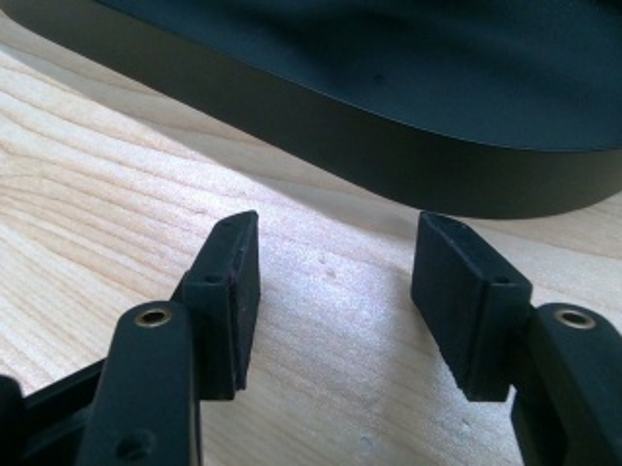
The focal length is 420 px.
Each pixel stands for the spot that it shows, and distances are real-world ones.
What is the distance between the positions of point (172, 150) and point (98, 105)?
3.5 cm

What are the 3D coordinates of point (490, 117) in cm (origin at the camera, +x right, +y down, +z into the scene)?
(5.9, -3.8, 13.9)

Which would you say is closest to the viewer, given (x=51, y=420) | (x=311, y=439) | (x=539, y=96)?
(x=51, y=420)

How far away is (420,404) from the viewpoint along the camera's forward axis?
0.10 metres

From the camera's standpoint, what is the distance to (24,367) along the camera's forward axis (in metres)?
0.10

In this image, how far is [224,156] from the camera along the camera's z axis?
5.17 inches

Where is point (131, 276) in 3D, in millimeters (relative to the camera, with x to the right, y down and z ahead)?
(-48, 12, 110)

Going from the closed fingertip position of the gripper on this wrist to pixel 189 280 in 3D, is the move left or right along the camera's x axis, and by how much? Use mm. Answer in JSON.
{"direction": "left", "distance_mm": 27}

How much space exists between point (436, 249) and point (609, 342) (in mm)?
34

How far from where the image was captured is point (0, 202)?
0.397 feet

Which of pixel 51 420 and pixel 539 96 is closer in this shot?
pixel 51 420

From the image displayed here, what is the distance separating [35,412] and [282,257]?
0.07 meters

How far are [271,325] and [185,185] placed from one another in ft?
0.17

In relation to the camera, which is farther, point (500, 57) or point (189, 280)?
point (500, 57)

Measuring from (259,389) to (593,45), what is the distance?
0.17m

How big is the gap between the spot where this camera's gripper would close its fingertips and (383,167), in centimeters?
2.9

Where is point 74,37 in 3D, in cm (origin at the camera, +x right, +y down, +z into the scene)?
(-8.3, -6.9, 14.6)

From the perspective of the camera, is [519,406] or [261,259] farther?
[261,259]

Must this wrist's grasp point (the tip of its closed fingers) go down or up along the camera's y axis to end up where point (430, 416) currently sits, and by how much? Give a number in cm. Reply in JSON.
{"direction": "down", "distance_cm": 3.3}

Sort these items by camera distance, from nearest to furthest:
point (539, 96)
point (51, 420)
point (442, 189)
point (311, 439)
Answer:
point (51, 420), point (311, 439), point (442, 189), point (539, 96)

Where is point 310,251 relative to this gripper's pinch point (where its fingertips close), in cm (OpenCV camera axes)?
(-0.7, -0.4, 0.3)

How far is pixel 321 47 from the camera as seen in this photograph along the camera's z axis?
6.12 inches

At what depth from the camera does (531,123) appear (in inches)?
5.43

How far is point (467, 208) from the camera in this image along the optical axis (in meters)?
0.12

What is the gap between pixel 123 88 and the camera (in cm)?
14.6

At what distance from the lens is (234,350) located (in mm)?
73

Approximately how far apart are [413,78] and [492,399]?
0.11 metres
